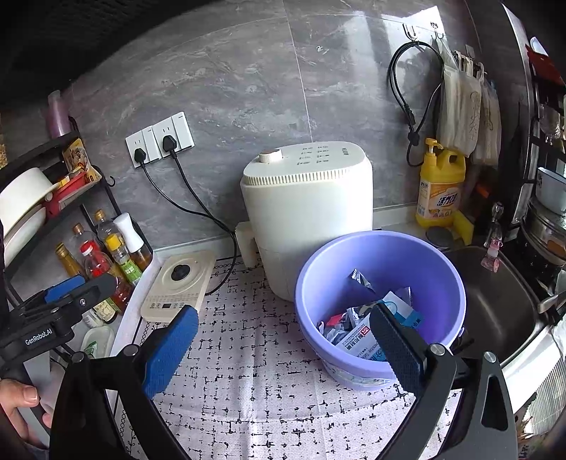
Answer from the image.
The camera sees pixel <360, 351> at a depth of 22.6 cm.
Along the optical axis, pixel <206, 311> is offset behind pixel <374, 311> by 33.3 cm.
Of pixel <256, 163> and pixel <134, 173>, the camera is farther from pixel <134, 173>.
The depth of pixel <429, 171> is 41.2 cm.
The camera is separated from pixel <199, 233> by 56.8 cm.
